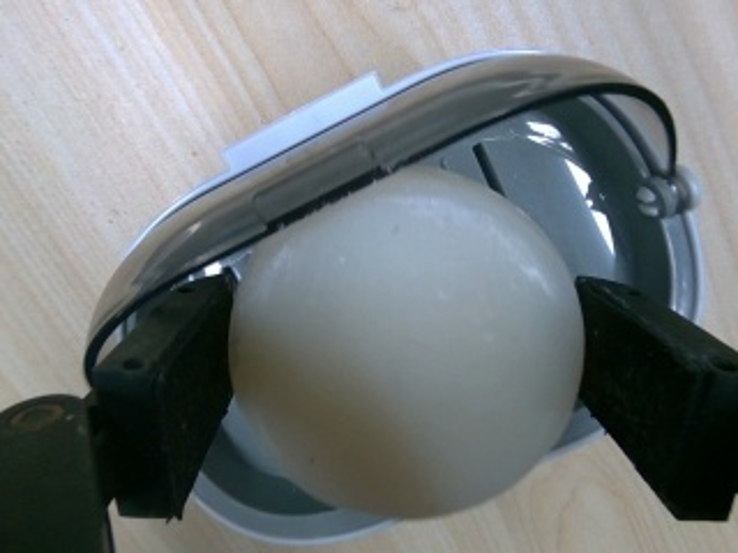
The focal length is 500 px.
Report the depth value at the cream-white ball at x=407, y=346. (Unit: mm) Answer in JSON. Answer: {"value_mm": 75}
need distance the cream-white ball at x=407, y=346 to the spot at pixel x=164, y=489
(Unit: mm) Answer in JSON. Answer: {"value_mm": 40}
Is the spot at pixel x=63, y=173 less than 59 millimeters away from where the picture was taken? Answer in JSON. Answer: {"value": false}
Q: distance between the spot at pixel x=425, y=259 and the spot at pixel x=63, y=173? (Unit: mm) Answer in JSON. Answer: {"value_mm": 127}
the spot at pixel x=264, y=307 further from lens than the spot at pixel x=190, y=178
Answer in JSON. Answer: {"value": false}
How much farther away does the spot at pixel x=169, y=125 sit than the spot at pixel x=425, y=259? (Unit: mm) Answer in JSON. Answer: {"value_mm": 70}
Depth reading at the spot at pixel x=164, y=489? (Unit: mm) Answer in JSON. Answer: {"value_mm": 69}
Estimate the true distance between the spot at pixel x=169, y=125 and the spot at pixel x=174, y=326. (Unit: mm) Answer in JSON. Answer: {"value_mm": 89}
